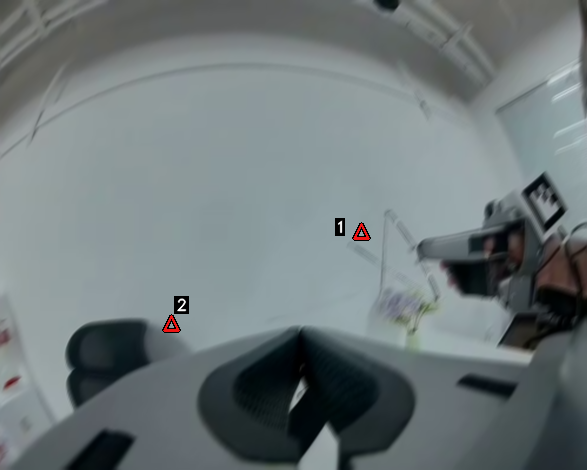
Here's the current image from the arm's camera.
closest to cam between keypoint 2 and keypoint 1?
Keypoint 2
